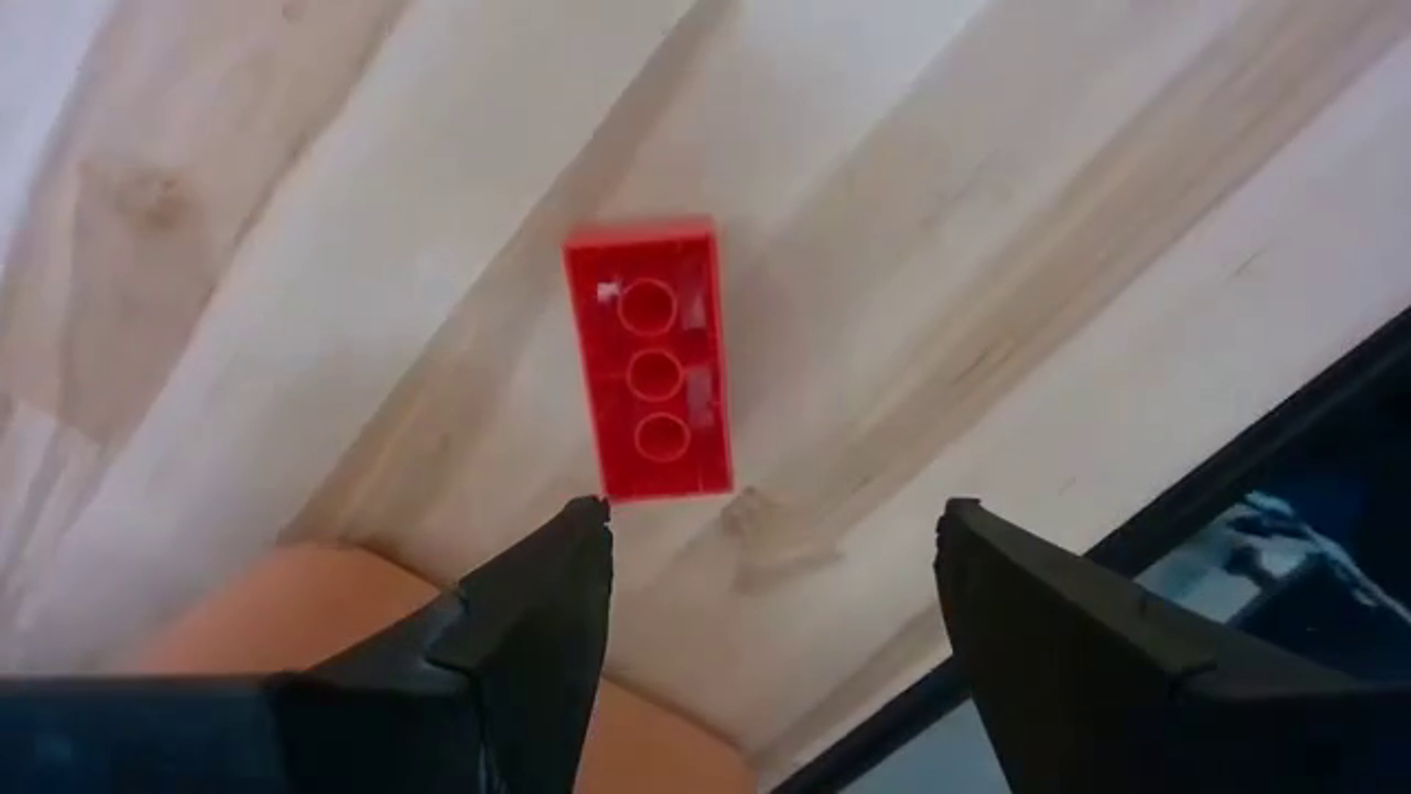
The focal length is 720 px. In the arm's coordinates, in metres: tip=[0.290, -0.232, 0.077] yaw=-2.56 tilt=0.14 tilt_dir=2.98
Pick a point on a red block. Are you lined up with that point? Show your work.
Red block: pixel (651, 362)
Going straight down, the gripper lands at: (731, 379)
Gap right in the image: about -0.018 m
Gap up in the image: about 0.004 m
Image right, in the arm's axes = (cos(yaw), sin(yaw)) = (cos(-2.56), sin(-2.56)) = (-0.836, -0.549)
Image up, in the arm's axes = (-sin(yaw), cos(yaw)) = (0.549, -0.836)
Move = gap right * image right + gap up * image up = -0.018 * (-0.836, -0.549) + 0.004 * (0.549, -0.836) = (0.017, 0.007) m
New position = tip + move = (0.290, -0.232) + (0.017, 0.007) = (0.307, -0.225) m
Distance to move = sqrt(0.017^2 + 0.007^2) = 0.018 m
Lined up (within 0.02 m)? 0.018 < 0.02, so yes
